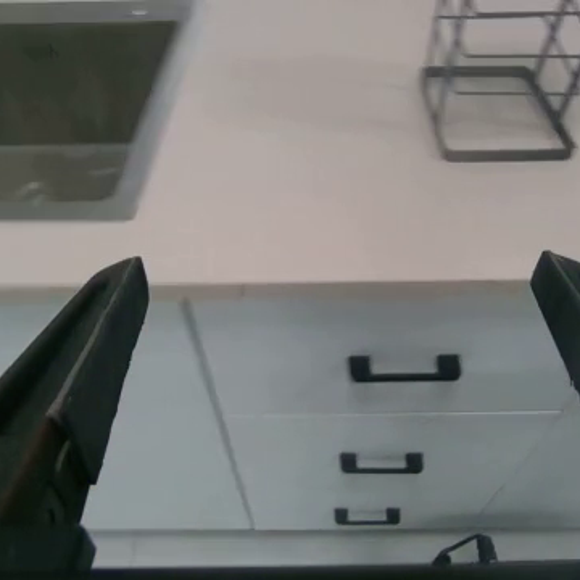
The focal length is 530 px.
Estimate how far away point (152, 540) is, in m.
1.020
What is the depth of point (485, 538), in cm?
93.4
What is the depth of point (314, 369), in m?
0.487
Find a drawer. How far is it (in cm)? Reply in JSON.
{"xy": [472, 448], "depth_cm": 66.1}
